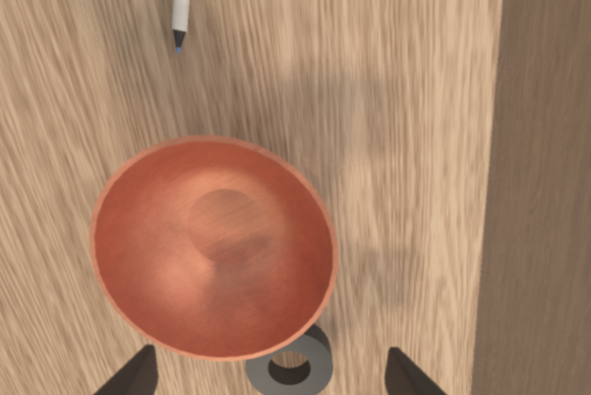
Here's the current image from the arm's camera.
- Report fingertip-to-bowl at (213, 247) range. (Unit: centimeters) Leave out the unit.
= 14.1
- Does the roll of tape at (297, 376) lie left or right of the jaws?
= right
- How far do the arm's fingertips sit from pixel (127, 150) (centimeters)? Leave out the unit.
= 17.6
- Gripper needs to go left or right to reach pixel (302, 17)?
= right
